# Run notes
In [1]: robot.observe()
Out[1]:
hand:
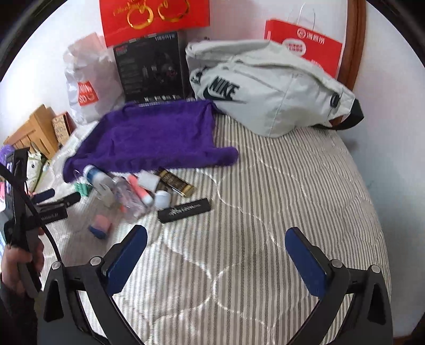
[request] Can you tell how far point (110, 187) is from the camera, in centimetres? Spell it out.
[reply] Twenty-four centimetres
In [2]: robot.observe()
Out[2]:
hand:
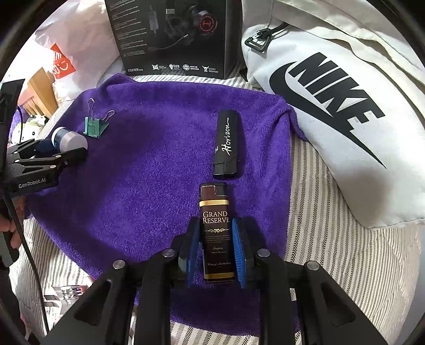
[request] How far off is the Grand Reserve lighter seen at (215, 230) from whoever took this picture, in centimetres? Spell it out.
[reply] Twelve centimetres
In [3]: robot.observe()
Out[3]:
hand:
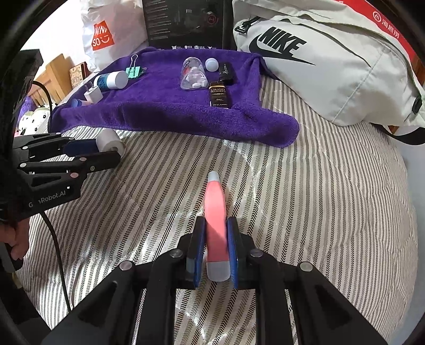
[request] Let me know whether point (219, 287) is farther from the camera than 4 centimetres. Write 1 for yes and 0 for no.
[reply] 1
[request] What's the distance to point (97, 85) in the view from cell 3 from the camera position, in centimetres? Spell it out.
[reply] Twenty-two centimetres
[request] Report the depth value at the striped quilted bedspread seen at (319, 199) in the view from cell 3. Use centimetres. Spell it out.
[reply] Fourteen centimetres
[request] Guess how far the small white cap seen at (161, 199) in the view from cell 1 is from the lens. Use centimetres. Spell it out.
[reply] Twenty-four centimetres
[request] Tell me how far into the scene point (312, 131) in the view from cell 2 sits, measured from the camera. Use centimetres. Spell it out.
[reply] Fourteen centimetres
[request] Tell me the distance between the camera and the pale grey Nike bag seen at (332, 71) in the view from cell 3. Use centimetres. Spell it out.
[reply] Fourteen centimetres
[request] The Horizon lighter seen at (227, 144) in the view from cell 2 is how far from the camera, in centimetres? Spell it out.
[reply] Fifteen centimetres
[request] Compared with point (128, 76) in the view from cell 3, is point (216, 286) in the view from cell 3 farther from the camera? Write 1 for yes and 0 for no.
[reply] 0
